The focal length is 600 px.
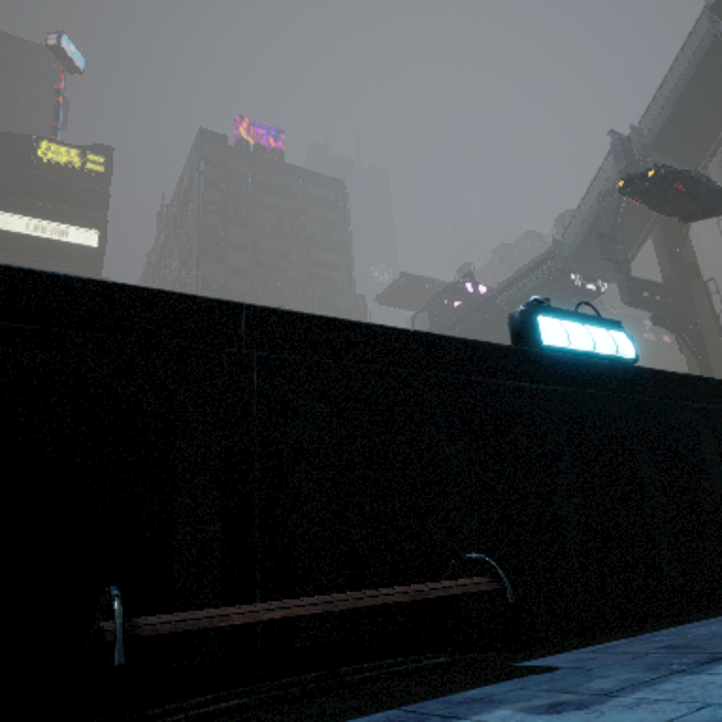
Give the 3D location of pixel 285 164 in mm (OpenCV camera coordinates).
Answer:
(-8341, -23377, 73803)

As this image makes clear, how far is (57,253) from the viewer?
5827 cm

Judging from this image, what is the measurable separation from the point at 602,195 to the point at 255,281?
4176 cm

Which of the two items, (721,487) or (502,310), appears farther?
(502,310)

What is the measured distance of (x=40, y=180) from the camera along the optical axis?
194ft

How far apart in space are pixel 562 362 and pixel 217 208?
213 feet

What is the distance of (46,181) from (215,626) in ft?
215

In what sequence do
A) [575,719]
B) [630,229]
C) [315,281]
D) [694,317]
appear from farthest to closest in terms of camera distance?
[315,281]
[630,229]
[694,317]
[575,719]

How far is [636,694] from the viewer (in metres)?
1.80

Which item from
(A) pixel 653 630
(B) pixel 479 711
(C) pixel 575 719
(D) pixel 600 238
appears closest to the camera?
(C) pixel 575 719

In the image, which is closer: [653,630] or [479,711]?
[479,711]

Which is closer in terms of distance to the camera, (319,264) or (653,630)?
(653,630)

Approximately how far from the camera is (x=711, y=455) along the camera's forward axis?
15.6 feet

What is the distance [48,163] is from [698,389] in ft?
215

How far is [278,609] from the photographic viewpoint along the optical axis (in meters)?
2.26

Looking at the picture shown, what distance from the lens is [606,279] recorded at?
3481cm

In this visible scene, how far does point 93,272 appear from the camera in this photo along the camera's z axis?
5946 cm

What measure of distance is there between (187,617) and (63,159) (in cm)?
6728

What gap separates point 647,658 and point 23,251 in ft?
207

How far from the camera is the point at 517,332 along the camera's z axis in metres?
4.56

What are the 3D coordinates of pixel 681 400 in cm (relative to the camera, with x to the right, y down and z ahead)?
(291, 35, 510)

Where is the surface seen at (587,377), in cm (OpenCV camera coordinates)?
(182, 13, 460)

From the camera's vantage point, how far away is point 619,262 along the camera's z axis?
28972mm
